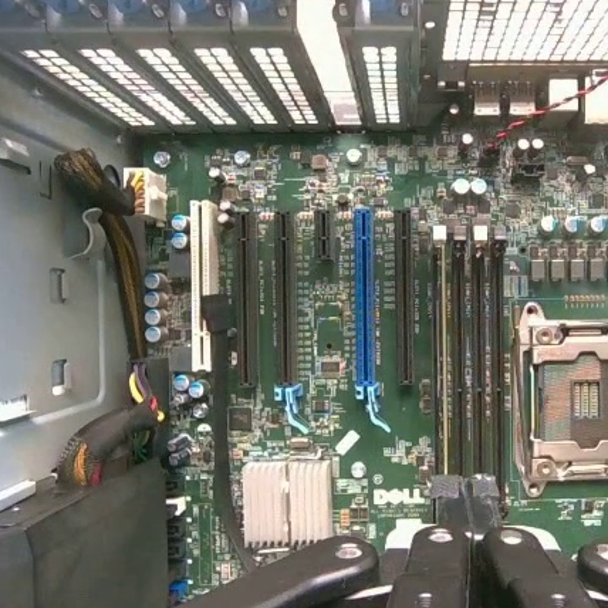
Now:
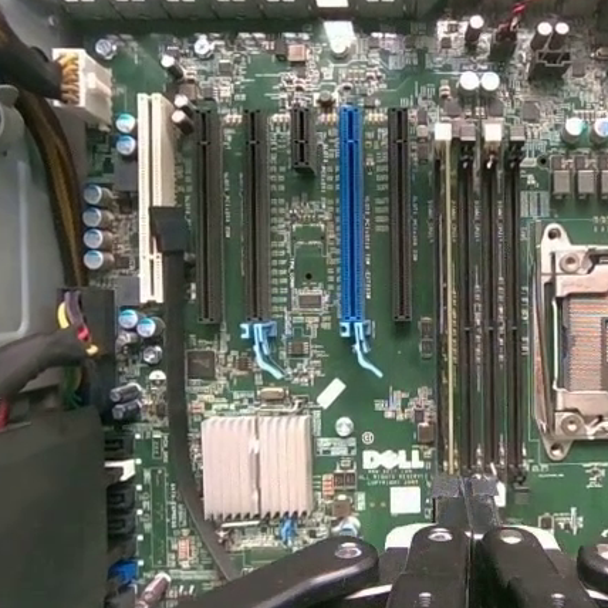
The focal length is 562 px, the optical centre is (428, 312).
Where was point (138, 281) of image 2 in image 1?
[190, 353]
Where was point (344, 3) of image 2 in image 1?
[358, 122]
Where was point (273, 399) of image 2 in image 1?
[300, 447]
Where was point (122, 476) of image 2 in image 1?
[177, 511]
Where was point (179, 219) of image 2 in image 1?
[224, 303]
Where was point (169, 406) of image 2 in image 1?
[215, 454]
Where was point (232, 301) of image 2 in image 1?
[265, 366]
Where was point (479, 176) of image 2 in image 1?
[469, 264]
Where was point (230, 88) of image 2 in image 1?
[264, 190]
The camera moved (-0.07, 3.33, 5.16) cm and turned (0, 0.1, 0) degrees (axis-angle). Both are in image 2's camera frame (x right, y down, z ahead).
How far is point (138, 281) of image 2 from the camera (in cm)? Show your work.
Same point in image 1: (190, 353)
Lens distortion: small
With the camera's turn undone = (190, 353) rotated by (0, -0.1, 0) degrees = (189, 353)
Parallax in y = 353 - 281 = 72 px
Pixels from centre = 353 - 312 = 41 px
Depth = (focal length · move down - pixels from centre · move ahead) / parallax = (562 · 3.33 - 41 · 5.16) / 72 = (1871.46 - 211.56) / 72 = 1659.9 / 72 = 23.1 cm
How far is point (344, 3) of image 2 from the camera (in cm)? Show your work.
Same point in image 1: (358, 122)
Lens distortion: small
With the camera's turn undone = (358, 122) rotated by (0, -0.1, 0) degrees = (357, 122)
Parallax in y = 122 - 3 = 119 px
Pixels from centre = 122 - 312 = -190 px
Depth = (focal length · move down - pixels from centre · move ahead) / parallax = (562 · 3.33 - (-190) · 5.16) / 119 = (1871.46 - (-980.4)) / 119 = 2851.86 / 119 = 24.0 cm
